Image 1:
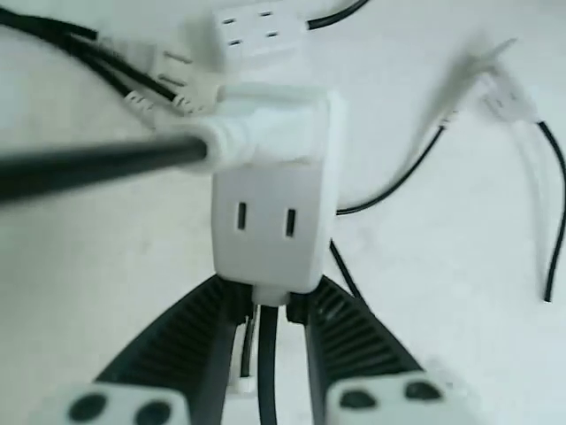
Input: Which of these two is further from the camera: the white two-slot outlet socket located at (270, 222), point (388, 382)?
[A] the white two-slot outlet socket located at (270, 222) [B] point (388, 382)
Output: [A] the white two-slot outlet socket located at (270, 222)
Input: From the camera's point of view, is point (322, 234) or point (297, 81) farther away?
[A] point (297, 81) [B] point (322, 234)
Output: [A] point (297, 81)
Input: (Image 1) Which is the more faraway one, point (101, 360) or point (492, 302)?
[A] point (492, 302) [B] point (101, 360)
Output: [A] point (492, 302)
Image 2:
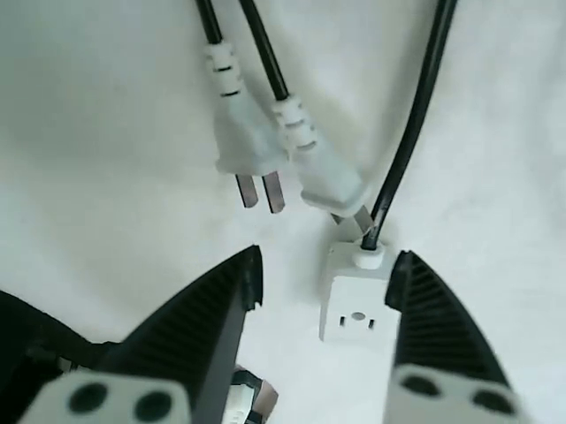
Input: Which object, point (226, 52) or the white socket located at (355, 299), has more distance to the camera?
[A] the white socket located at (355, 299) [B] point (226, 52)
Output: [A] the white socket located at (355, 299)
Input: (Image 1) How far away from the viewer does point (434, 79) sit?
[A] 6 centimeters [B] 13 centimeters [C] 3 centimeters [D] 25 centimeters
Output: [D] 25 centimeters
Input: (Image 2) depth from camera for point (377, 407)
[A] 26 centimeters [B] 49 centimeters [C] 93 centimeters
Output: [A] 26 centimeters
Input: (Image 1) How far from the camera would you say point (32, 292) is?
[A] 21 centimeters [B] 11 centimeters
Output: [A] 21 centimeters
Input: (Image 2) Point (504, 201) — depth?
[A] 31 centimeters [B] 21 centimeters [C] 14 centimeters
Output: [C] 14 centimeters
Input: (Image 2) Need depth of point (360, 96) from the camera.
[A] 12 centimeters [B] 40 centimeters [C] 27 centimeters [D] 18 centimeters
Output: [A] 12 centimeters
